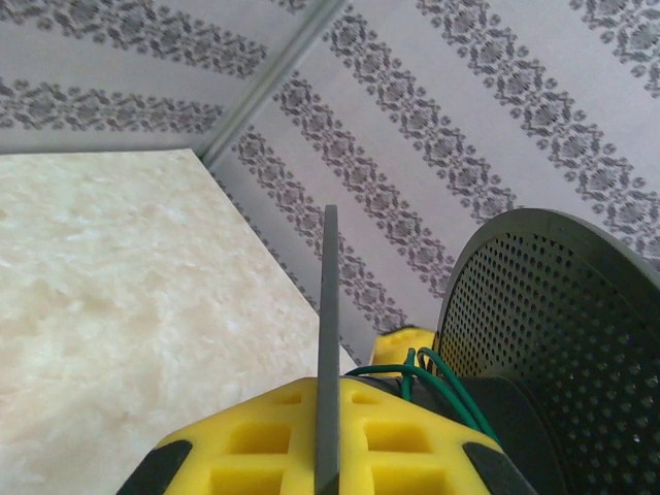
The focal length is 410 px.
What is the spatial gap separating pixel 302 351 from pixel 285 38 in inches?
20.21

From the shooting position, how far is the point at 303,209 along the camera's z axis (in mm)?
763

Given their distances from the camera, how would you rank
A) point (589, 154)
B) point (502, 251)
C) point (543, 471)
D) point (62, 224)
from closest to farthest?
point (543, 471)
point (502, 251)
point (62, 224)
point (589, 154)

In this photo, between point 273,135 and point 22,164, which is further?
point 273,135

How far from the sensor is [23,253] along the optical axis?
42.8cm

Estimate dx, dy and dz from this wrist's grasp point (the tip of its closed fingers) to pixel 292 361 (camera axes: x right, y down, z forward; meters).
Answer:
(-0.047, 0.133, 0.521)

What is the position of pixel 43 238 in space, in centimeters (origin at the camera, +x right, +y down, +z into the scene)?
(-31.6, -1.4, 45.4)

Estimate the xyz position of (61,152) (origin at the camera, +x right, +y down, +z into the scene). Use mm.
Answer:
(-358, -135, 550)

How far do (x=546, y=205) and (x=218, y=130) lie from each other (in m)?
0.579

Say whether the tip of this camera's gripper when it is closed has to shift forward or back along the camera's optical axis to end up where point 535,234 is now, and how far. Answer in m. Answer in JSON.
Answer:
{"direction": "forward", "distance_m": 0.038}

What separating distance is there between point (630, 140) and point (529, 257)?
1.790 feet

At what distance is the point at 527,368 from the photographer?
0.455ft

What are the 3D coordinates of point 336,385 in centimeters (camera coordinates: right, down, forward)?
(0.2, 2.3, 7.0)

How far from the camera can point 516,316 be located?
0.146m

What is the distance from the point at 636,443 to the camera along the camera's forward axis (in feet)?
0.319

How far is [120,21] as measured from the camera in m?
0.449

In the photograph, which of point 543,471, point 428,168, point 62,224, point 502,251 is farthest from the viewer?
point 428,168

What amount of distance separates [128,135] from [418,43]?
0.466m

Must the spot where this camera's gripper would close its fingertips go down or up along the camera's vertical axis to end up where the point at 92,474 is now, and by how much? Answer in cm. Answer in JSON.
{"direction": "down", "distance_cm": 16.3}

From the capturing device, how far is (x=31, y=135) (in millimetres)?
497

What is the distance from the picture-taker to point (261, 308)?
638mm

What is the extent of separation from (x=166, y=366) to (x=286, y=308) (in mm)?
247

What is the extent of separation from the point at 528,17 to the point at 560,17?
1.54 inches

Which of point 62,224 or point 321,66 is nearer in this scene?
point 62,224

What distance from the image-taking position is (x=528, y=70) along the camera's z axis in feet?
1.852

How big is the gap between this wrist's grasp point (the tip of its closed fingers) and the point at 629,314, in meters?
0.078

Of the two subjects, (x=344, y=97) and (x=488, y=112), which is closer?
(x=488, y=112)
